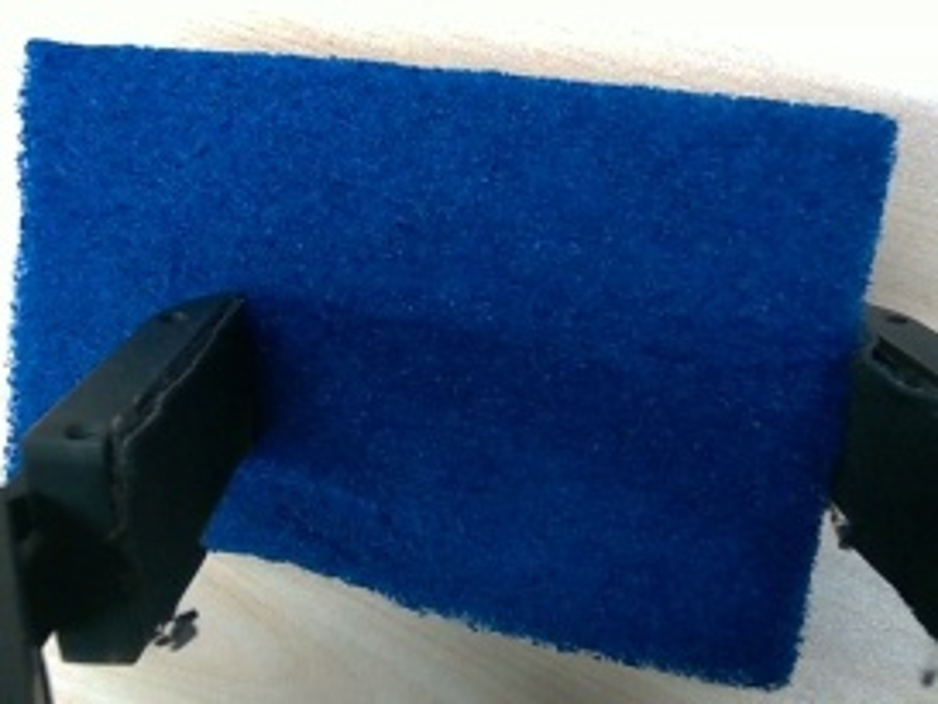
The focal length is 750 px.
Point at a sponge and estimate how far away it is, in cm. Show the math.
Pixel: (465, 307)
Opposite edges: (404, 602), (463, 73)
Span in the image = sqrt((463 - 404)^2 + (602 - 73)^2) = 532 px
True span: about 6.9 cm
Distance from the camera = focal length * true span / span in the image = 750 * 6.9 / 532 = 9.7 cm
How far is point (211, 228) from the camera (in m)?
0.098
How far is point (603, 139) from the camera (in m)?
0.088
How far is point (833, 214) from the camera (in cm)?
8.4
